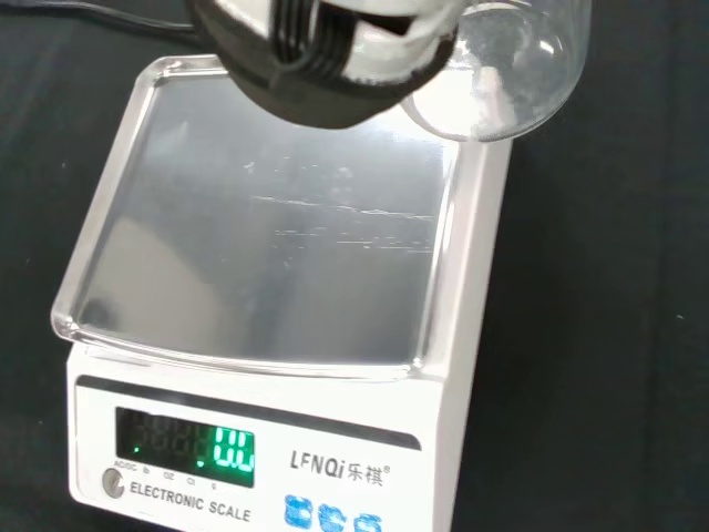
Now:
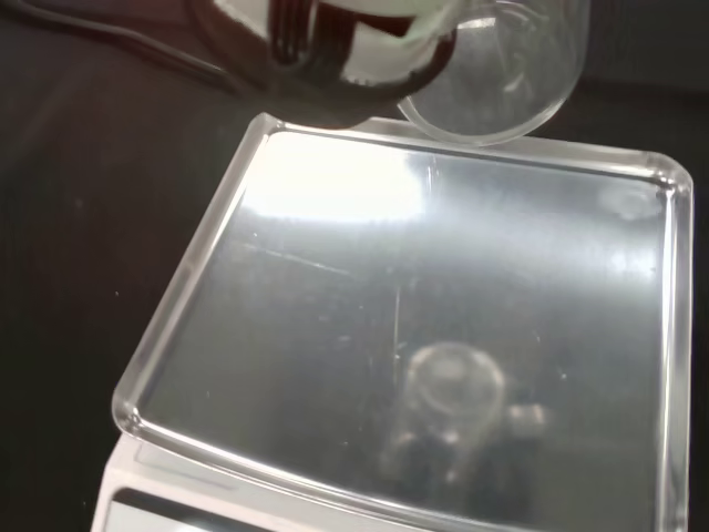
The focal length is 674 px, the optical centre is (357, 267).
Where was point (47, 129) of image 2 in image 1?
[31, 106]
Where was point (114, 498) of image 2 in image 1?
[77, 383]
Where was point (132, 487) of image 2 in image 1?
[87, 374]
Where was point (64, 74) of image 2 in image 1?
[39, 55]
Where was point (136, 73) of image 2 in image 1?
[93, 41]
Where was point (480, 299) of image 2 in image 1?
[313, 195]
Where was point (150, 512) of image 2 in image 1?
[101, 389]
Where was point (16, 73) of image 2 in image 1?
[3, 62]
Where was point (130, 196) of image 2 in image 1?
[97, 152]
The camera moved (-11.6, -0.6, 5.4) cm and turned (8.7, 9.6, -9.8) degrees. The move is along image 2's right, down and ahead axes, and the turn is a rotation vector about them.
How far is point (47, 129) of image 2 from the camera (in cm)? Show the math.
Match in image 1: (31, 106)
Lens distortion: small
Corrected for the turn = (31, 106) rotated by (-8.7, -9.6, 9.8) degrees = (-81, 134)
Shift in x = -81 - 47 = -128 px
Pixels from centre = -81 - 357 = -438 px
Depth = (focal length · move right - pixels from centre · move ahead) / shift = (674 · (-11.6) - (-438) · 5.4) / (-128) = (-7818.4 - (-2365.2)) / (-128) = -5453.2 / (-128) = 42.6 cm
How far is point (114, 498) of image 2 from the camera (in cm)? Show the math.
Match in image 1: (77, 383)
Lens distortion: small
Corrected for the turn = (77, 383) rotated by (-8.7, -9.6, 9.8) degrees = (-108, 441)
Shift in x = -108 - 114 = -222 px
Pixels from centre = -108 - 357 = -465 px
Depth = (focal length · move right - pixels from centre · move ahead) / shift = (674 · (-11.6) - (-465) · 5.4) / (-222) = (-7818.4 - (-2511)) / (-222) = -5307.4 / (-222) = 23.9 cm
